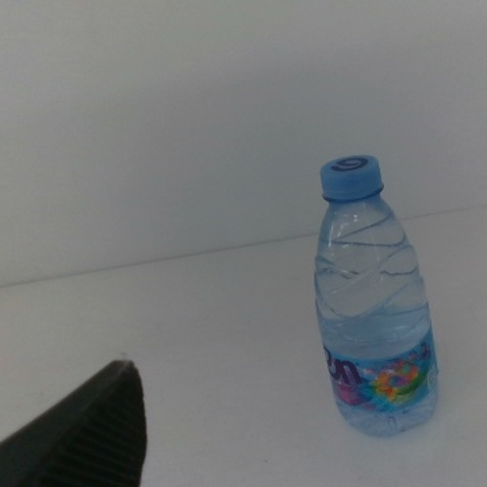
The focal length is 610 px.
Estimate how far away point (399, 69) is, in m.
0.585
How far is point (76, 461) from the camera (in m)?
0.087
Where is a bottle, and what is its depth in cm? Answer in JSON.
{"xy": [371, 298], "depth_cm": 33.2}
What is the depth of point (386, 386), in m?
0.350
